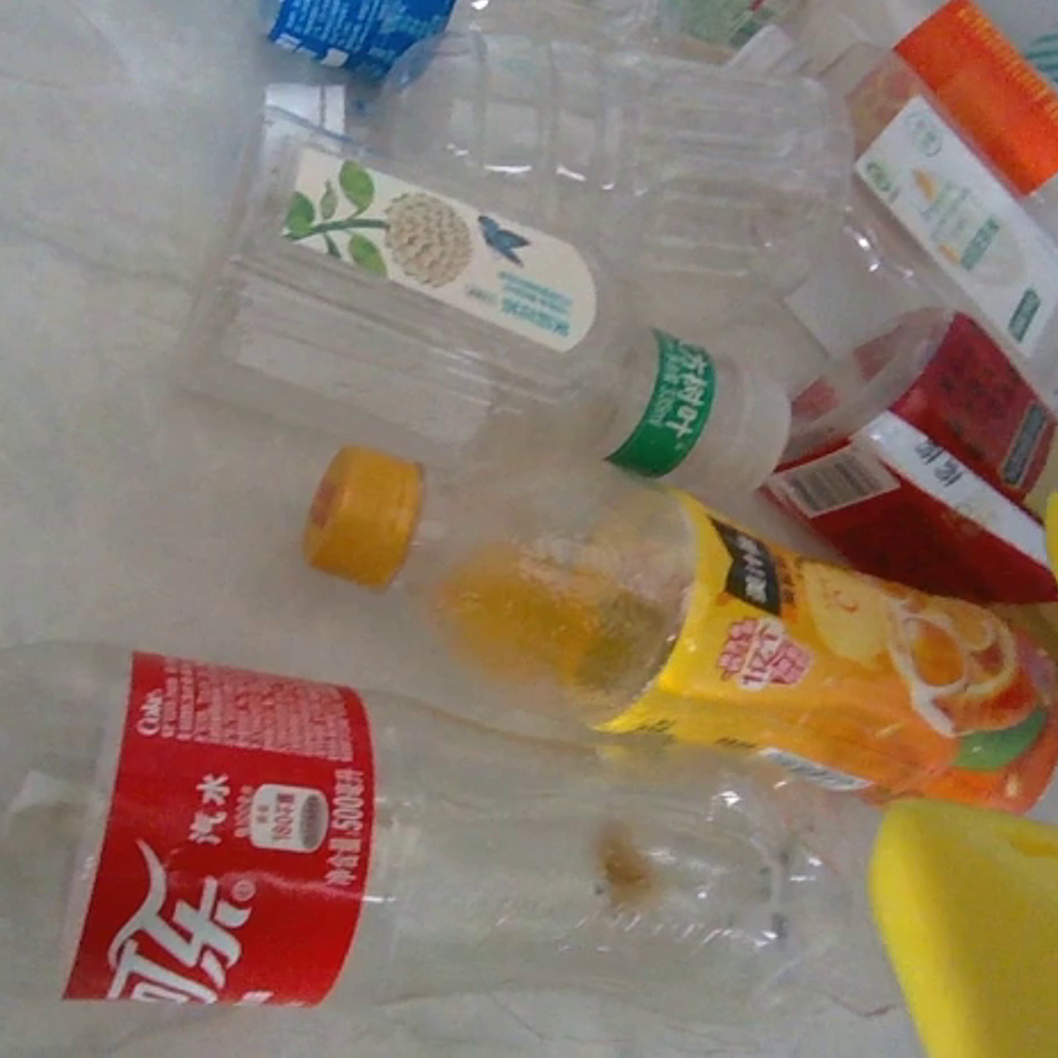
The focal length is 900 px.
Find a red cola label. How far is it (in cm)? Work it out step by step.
Position in the image: (233, 831)
Opposite edges: (203, 1001), (269, 675)
Apparent size = √((269 − 203)² + (1001 − 675)²) = 333 px
True size ≈ 5.7 cm
Distance from the camera = focal length × true size ÷ apparent size = 900 × 5.7 ÷ 333 = 15.4 cm
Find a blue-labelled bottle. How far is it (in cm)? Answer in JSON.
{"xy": [359, 5], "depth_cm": 24.2}
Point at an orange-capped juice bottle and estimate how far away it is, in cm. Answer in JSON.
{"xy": [723, 637], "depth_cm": 20.0}
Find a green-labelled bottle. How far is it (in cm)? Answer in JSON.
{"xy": [450, 261], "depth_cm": 20.4}
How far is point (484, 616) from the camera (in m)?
0.213
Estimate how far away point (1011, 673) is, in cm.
22.9
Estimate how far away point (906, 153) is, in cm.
30.2
